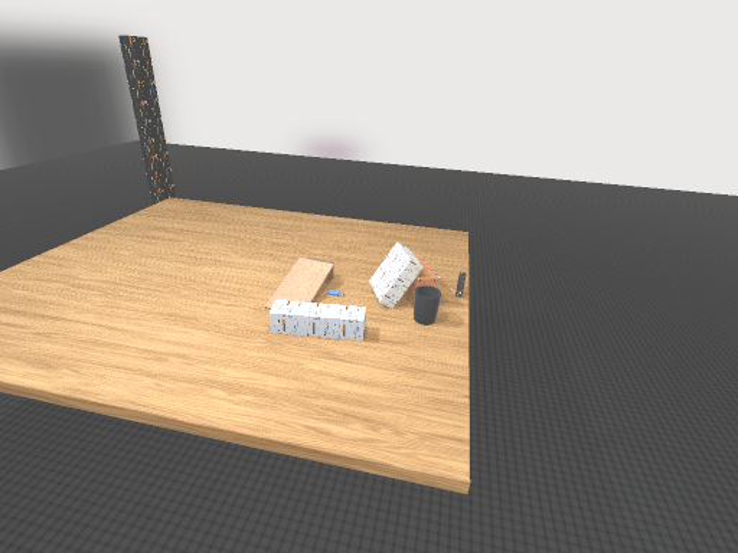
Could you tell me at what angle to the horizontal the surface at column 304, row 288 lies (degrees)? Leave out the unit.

16

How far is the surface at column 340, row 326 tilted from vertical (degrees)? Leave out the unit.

2

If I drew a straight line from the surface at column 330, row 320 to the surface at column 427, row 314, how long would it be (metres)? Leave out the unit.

0.221

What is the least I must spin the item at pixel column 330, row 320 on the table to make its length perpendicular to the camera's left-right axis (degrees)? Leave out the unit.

87

